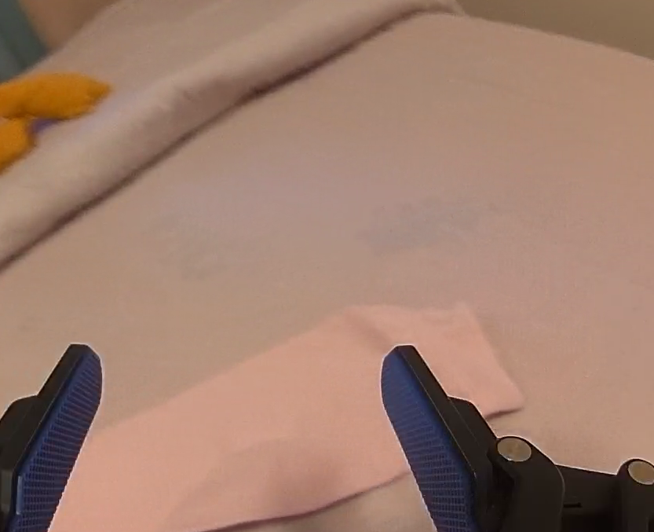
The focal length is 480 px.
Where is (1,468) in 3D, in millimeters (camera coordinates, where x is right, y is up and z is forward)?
(-49, -34, 59)

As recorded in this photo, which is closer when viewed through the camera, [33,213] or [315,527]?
[315,527]

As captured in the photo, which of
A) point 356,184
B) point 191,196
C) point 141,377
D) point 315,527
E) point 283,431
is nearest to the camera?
point 315,527

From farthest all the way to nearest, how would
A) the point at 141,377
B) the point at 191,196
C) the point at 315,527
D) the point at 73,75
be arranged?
the point at 73,75
the point at 191,196
the point at 141,377
the point at 315,527

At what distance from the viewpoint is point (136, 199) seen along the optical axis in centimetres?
51.2

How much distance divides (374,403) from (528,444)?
0.612 feet

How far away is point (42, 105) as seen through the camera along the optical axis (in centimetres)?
62.4

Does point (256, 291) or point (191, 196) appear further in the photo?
point (191, 196)

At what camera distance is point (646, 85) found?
1.164 feet

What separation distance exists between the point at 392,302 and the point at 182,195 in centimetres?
27.7

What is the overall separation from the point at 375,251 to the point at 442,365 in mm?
106

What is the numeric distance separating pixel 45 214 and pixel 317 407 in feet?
1.398

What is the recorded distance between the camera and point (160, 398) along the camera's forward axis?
312 mm

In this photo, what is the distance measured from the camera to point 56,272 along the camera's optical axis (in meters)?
0.465

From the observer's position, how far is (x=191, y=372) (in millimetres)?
320

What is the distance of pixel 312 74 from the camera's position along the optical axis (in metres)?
0.573

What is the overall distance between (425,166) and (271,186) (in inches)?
5.64

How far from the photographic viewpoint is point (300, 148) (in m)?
0.463

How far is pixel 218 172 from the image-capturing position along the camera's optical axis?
0.488 m

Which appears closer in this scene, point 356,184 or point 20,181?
point 356,184

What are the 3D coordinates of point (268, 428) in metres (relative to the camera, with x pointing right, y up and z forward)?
(-0.032, -0.096, 0.273)

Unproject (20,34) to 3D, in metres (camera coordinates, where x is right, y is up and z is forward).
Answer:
(-0.790, 0.611, 0.981)

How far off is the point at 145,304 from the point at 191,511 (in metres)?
0.192
